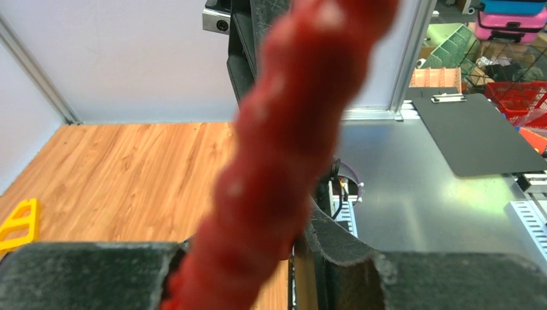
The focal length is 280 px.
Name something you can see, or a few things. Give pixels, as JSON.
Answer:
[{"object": "cable", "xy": [291, 128]}]

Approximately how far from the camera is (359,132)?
76.6cm

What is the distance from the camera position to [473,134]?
72.8 centimetres

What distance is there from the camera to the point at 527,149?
680mm

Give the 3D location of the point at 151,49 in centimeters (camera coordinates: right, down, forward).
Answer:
(-33.4, -28.4, 72.7)

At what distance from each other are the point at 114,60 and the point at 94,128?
22.3 cm

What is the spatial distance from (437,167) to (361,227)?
26.0 cm

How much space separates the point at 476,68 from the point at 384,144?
1835 millimetres

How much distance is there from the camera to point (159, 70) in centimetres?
77.1

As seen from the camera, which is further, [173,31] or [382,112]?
[382,112]

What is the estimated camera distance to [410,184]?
0.638m

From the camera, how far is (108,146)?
2.545ft

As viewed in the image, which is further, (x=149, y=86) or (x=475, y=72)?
(x=475, y=72)

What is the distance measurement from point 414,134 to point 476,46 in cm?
212.1

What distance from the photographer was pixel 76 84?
812 mm

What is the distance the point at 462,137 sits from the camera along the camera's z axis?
2.373 feet

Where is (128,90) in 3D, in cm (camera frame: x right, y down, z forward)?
(-44.5, -20.1, 82.2)
